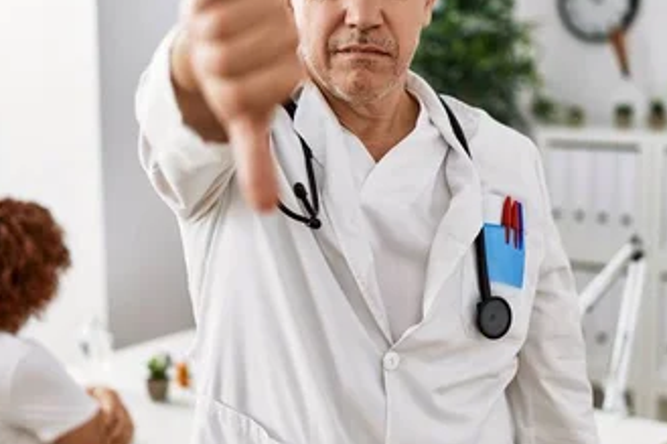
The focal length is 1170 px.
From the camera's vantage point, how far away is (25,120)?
3.69 metres

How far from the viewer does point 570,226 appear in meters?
4.40

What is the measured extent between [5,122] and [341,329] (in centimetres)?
276

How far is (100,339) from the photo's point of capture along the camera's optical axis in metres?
3.22

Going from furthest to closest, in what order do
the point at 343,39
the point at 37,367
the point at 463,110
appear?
1. the point at 37,367
2. the point at 463,110
3. the point at 343,39

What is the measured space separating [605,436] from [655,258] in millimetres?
1700

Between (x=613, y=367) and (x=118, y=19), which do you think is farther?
(x=118, y=19)

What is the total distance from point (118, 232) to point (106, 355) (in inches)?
21.3

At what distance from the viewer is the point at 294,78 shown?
72 centimetres

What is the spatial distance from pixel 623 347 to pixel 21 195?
197cm

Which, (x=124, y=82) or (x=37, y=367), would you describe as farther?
(x=124, y=82)

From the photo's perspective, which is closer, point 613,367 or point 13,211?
point 13,211

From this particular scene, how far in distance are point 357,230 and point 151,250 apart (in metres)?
2.62

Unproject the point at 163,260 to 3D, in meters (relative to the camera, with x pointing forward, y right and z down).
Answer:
(3.84, -0.56, 0.13)

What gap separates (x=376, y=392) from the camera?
1.25 m

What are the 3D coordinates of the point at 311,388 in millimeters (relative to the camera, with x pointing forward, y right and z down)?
(1235, -24, 176)

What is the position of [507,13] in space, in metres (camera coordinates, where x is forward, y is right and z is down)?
(4.35, 0.65, -0.78)

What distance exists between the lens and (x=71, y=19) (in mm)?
3522

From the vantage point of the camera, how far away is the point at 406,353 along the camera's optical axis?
1262mm

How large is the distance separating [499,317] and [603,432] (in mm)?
1499

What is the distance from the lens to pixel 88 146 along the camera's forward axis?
140 inches

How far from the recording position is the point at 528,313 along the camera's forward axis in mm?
1392

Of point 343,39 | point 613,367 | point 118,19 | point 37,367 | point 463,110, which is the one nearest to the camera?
point 343,39
